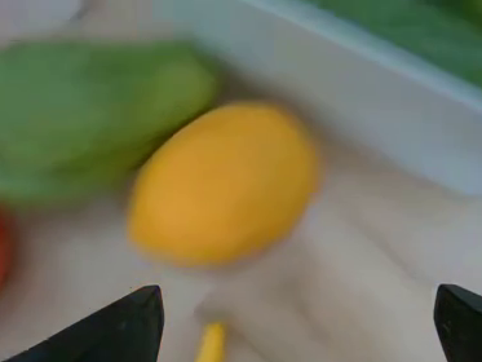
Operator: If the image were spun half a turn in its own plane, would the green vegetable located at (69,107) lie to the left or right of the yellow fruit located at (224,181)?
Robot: right
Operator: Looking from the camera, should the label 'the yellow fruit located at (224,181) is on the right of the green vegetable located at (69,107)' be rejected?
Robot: no
